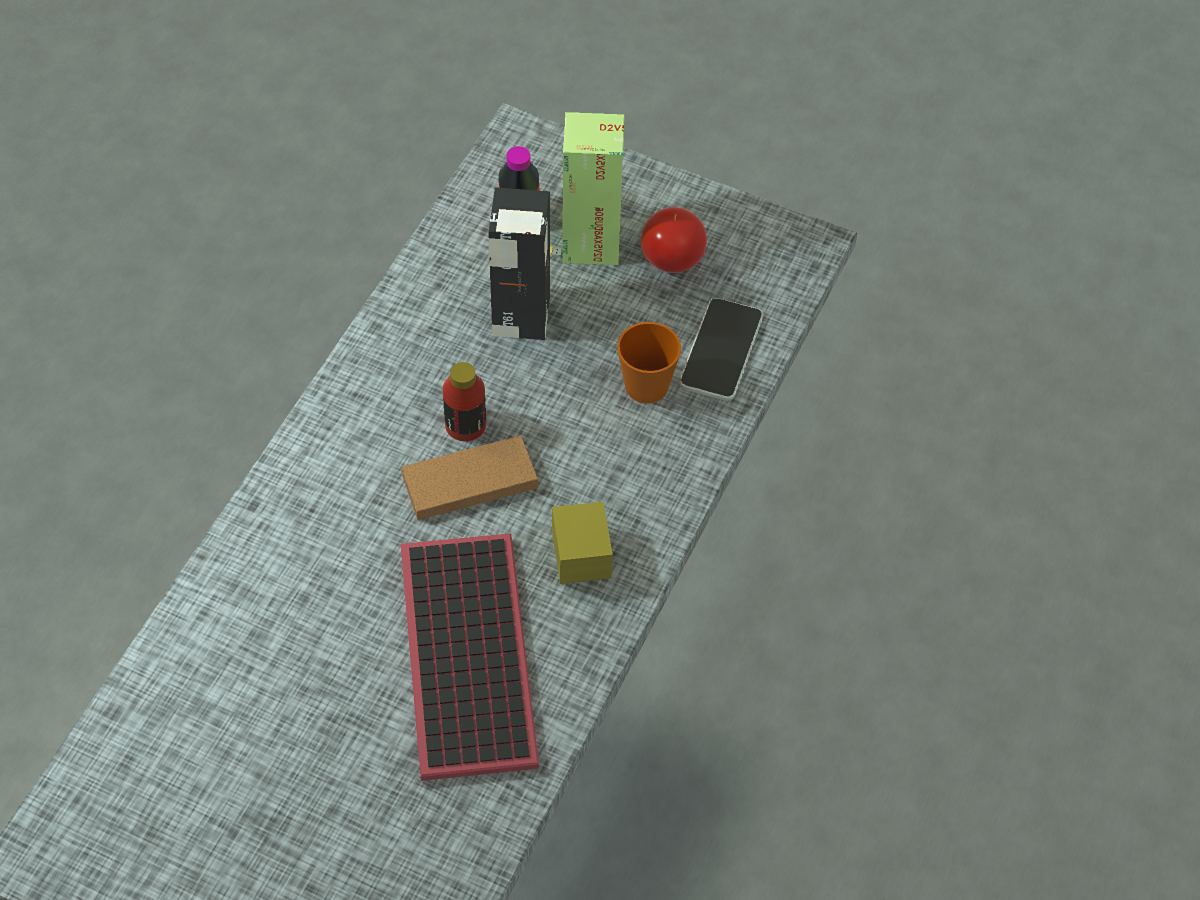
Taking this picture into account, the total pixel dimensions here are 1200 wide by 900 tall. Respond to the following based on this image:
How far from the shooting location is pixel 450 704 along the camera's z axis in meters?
2.400

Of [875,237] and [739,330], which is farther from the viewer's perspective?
[875,237]

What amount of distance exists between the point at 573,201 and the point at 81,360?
4.313 ft

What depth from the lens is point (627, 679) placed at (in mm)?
3346

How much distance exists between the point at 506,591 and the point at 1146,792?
1.260m

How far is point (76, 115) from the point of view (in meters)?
3.988

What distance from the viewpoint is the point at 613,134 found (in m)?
2.624

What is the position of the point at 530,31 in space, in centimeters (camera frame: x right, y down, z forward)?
(-13.3, -80.2, 413.2)

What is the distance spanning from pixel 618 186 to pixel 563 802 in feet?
3.375

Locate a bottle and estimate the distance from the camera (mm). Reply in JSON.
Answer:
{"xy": [464, 403], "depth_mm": 2558}

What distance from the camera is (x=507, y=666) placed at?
243.0 centimetres

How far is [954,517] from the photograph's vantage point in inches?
138.82

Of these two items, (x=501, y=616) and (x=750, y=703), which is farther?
(x=750, y=703)

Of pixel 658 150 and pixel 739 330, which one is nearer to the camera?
pixel 739 330

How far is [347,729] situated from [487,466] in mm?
371

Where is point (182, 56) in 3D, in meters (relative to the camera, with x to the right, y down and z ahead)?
(-0.789, -0.744, 4.077)

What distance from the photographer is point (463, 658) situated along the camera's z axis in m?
2.433

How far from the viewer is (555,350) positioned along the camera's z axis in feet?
8.862
